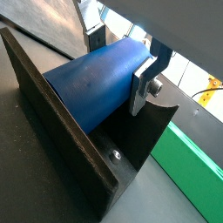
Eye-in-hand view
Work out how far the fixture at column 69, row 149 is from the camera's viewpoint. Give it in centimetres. 7.9
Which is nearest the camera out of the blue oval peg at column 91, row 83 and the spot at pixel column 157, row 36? spot at pixel column 157, row 36
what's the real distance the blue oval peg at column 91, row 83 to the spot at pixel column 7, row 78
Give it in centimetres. 9.1
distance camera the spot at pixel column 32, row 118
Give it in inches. 4.4
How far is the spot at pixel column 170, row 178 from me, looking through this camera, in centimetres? 22.2
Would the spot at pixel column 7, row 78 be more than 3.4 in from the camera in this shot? Yes
